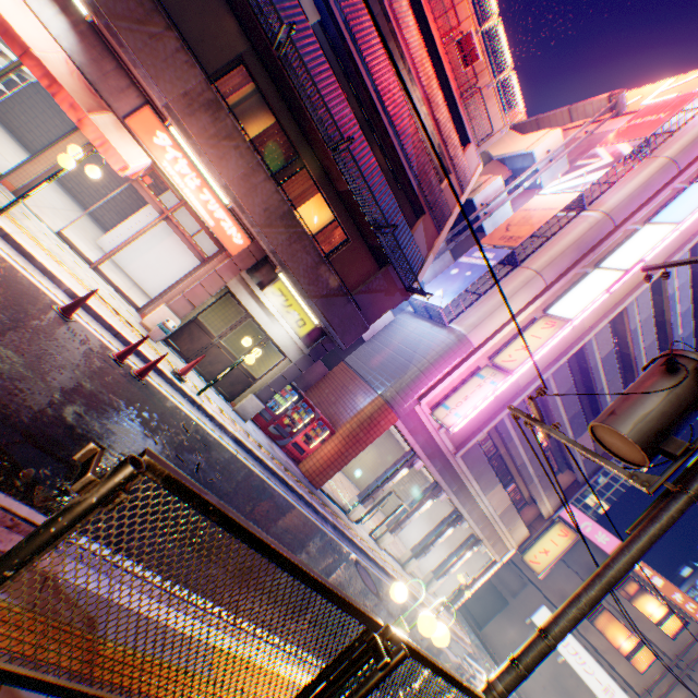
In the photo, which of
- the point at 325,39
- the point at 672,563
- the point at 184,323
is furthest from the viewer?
the point at 672,563

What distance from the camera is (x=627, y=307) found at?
18.4 m

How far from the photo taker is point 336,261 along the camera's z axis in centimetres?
1223

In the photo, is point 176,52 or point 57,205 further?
point 57,205

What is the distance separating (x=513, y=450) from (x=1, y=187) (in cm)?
2182

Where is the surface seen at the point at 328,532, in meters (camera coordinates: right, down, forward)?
(-0.72, 6.52, 12.38)

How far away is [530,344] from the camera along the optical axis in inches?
587

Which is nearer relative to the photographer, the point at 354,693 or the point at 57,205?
the point at 354,693

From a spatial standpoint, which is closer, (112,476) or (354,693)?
(112,476)

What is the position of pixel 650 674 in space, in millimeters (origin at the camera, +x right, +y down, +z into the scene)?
(18834, 20332, 21797)

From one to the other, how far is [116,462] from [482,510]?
1929 centimetres

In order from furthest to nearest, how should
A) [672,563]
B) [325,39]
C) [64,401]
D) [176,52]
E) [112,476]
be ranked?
[672,563], [325,39], [176,52], [64,401], [112,476]

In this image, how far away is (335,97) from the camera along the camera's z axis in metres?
10.1

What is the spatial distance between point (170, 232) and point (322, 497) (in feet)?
38.4

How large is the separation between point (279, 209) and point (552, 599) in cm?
3371

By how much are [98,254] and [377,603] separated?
14.7m

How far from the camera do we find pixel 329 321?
11383 mm

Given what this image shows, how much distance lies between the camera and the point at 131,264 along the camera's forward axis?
1252 centimetres

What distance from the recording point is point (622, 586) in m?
25.8

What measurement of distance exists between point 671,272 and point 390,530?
20298 millimetres

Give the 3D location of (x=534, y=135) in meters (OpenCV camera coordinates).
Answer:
(10.90, -12.50, 20.45)

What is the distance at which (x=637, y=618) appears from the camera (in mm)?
23797

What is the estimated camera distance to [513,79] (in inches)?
735
